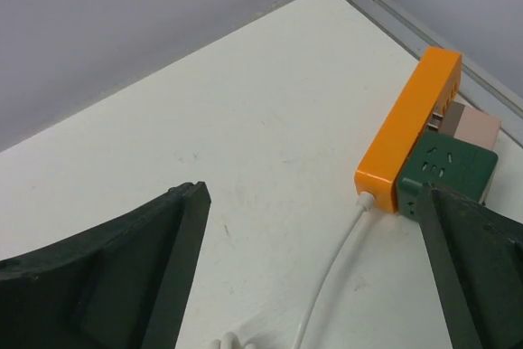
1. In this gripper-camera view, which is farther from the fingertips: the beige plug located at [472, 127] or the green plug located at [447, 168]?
the beige plug
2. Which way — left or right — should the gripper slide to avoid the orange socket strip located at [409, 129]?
left
